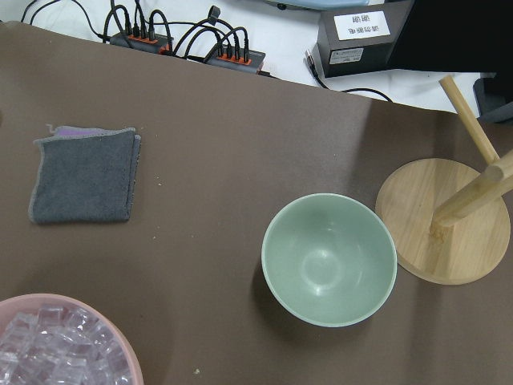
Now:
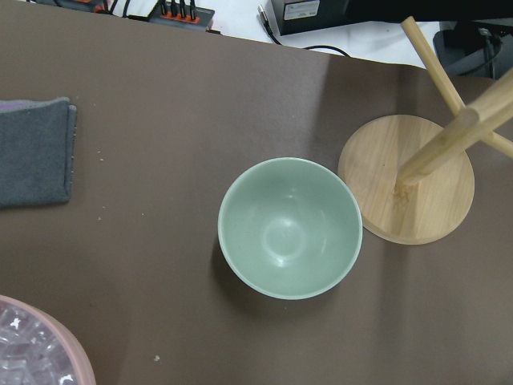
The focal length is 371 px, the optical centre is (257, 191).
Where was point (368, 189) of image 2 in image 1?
[404, 227]
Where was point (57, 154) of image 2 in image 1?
[122, 177]
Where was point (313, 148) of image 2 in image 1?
[352, 185]
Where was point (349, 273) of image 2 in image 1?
[382, 306]
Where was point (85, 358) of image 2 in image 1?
[137, 363]
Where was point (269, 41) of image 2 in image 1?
[315, 83]
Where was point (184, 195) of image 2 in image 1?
[231, 221]
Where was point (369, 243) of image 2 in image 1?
[403, 279]
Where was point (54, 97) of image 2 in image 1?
[122, 127]
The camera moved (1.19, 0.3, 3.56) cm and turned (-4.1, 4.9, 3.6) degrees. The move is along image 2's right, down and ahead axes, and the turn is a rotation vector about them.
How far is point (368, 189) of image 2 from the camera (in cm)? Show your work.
Match in image 1: (404, 227)
Lens distortion: small
Without the rotation = (404, 227) rotated by (4.1, -4.9, -3.6) degrees = (369, 192)
Shift in y = 192 - 189 = 3 px, too small to triangulate
Estimated depth ≈ 40.3 cm
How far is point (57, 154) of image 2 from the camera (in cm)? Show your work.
Match in image 1: (122, 177)
Lens distortion: small
Without the rotation = (122, 177) rotated by (4.1, -4.9, -3.6) degrees = (83, 159)
Shift in x = 83 - 57 = 26 px
Pixels from centre = 83 - 257 = -174 px
Depth = (focal length · move right - pixels from centre · move ahead) / shift = (371 · 1.19 - (-174) · 3.56) / 26 = (441.49 - (-619.44)) / 26 = 1060.93 / 26 = 40.8 cm
